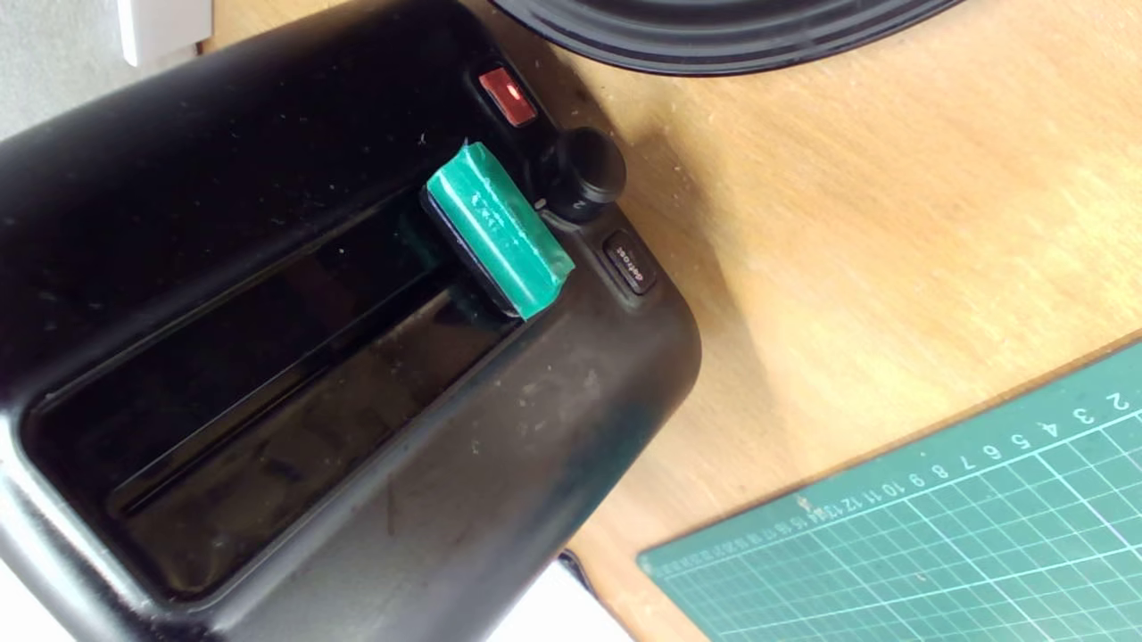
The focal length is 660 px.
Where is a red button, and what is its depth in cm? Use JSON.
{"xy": [497, 81], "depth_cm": 21.3}
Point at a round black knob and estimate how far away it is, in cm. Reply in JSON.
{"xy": [589, 181], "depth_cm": 19.9}
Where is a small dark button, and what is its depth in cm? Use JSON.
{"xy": [624, 251], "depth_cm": 22.2}
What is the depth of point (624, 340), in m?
0.216
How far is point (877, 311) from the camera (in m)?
0.207
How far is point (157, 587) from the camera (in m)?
0.137
